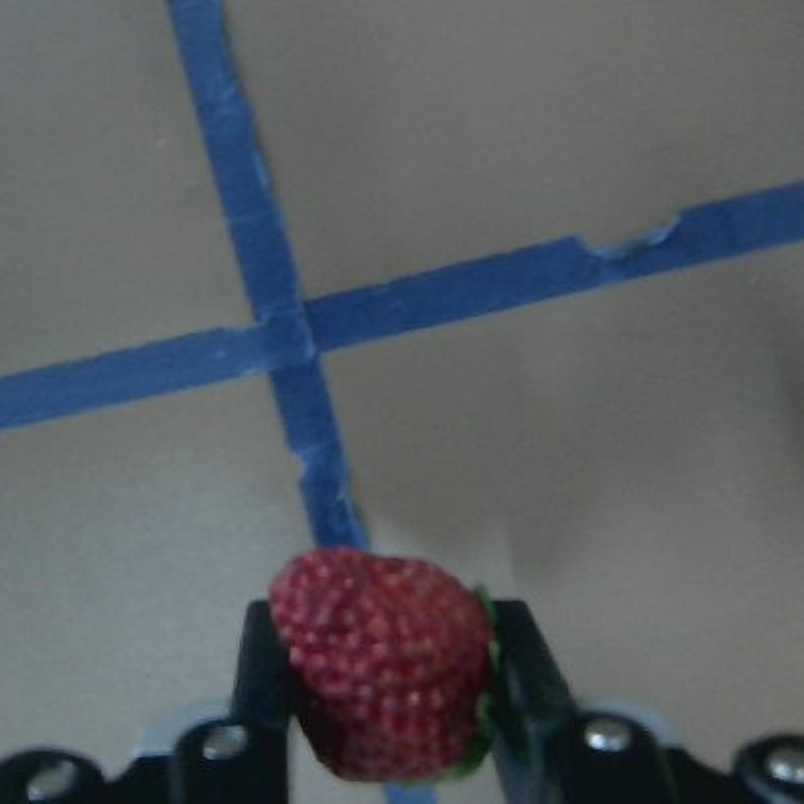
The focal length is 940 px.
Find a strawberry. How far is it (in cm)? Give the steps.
Position in the image: (386, 640)
Opposite edges: (293, 665), (490, 665)
Apparent size = 490 - 293 = 197 px
Physical size ≈ 2.9 cm
Distance = focal length · physical size / apparent size = 940 · 2.9 / 197 = 13.8 cm
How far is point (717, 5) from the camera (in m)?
0.153
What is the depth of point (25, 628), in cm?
18.4
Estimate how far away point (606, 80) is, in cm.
15.7
